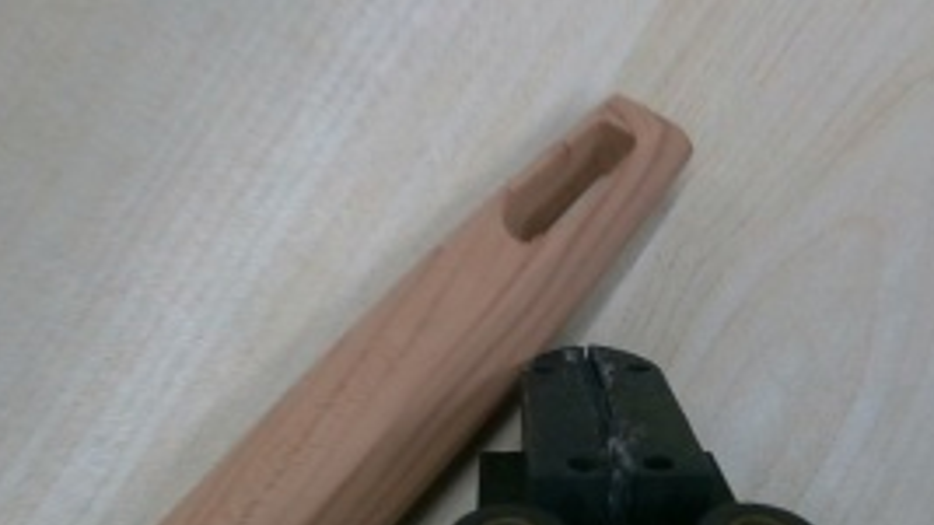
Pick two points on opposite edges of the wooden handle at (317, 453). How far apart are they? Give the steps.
True size ≈ 2.4 cm
Endpoints: (271, 409), (390, 523)
Apparent size = √((390 - 271)² + (523 - 409)²) = 165 px
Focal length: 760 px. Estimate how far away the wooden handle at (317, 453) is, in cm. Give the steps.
Distance = focal length · true size / apparent size = 760 · 2.4 / 165 = 11.1 cm
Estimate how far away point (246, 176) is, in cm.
11.3
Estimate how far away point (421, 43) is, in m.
0.116
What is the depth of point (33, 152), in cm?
10.9
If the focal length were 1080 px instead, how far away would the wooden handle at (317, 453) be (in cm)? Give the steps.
Distance = focal length · true size / apparent size = 1080 · 2.4 / 165 = 15.7 cm
